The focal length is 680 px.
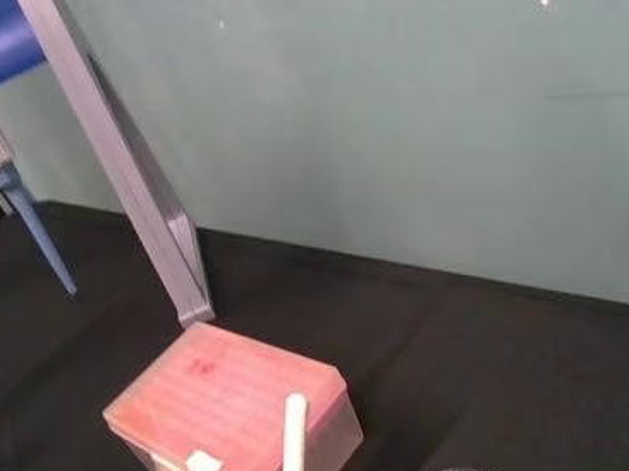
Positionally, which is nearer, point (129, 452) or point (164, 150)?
point (129, 452)

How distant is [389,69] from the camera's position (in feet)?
2.46

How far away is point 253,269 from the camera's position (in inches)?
21.49

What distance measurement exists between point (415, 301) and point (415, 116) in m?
0.37

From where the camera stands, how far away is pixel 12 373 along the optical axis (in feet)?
1.77

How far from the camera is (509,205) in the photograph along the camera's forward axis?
0.77m

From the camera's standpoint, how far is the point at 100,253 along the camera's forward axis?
2.181ft

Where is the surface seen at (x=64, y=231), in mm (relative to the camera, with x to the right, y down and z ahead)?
(-282, -5, 747)

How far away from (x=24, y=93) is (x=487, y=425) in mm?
1282

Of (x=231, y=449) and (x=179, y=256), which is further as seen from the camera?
(x=179, y=256)

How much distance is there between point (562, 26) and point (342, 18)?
230 mm

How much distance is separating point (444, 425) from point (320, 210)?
642 mm

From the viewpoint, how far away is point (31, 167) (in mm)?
1587

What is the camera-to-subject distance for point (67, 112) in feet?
4.26

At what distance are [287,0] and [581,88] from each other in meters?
0.33

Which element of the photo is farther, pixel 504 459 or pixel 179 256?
pixel 179 256

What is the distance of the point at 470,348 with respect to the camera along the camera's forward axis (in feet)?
1.30

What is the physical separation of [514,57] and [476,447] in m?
0.42

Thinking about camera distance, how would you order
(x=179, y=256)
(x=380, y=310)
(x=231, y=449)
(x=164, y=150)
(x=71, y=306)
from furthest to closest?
(x=164, y=150)
(x=71, y=306)
(x=179, y=256)
(x=380, y=310)
(x=231, y=449)

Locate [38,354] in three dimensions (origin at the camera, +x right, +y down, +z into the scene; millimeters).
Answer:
(-235, 101, 551)

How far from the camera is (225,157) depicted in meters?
1.04

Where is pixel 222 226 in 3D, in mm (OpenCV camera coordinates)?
(-161, -15, 1176)

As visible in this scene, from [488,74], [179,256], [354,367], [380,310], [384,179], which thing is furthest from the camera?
[384,179]
